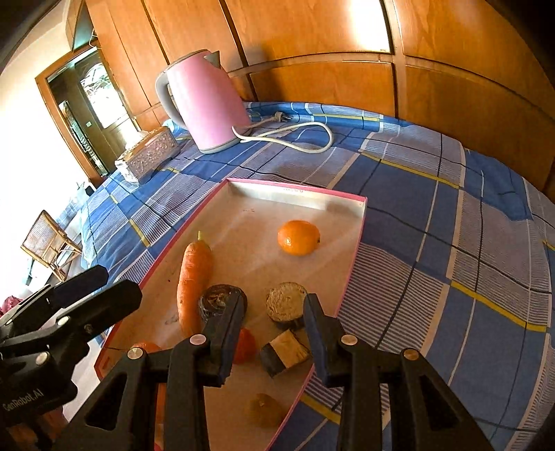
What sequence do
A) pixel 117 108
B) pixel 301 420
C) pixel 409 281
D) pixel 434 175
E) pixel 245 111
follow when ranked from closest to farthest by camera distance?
pixel 301 420
pixel 409 281
pixel 434 175
pixel 245 111
pixel 117 108

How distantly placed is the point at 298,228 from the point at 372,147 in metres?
0.223

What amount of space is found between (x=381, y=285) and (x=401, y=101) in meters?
0.368

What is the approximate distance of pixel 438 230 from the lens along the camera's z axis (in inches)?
7.31

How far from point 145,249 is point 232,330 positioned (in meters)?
0.258

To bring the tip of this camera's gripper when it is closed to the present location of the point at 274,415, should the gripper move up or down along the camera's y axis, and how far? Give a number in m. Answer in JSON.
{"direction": "down", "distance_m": 0.078}

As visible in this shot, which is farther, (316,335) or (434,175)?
(434,175)

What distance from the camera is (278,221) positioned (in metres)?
0.242

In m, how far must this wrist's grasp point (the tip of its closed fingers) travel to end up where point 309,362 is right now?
0.062

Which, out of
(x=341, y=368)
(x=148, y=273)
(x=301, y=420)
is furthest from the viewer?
(x=148, y=273)

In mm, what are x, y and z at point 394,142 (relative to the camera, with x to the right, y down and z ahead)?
(203, -167, 285)

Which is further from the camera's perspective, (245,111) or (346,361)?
(245,111)

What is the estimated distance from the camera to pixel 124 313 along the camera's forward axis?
8.8cm

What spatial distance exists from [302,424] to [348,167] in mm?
304

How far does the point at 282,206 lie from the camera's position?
0.256m

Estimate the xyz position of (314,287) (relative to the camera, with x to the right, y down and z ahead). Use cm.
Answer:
(3.7, 4.0, 18.2)

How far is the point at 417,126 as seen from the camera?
11.49 inches

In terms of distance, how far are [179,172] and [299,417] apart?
477mm

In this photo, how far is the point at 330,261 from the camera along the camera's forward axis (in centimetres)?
19.4

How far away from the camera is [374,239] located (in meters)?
0.201

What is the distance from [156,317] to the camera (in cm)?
19.7

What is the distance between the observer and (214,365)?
0.067 metres

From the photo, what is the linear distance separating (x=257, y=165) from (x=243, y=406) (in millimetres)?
333

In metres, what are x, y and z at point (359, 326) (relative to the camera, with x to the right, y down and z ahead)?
(0.070, 0.068, 0.153)

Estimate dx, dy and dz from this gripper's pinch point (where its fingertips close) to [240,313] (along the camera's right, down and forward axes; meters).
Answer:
(-0.017, 0.000, -0.026)

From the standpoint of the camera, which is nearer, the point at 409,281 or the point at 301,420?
the point at 301,420

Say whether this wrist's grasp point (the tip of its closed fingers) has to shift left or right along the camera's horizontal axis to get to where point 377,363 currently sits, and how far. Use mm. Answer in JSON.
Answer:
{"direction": "right", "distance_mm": 37}
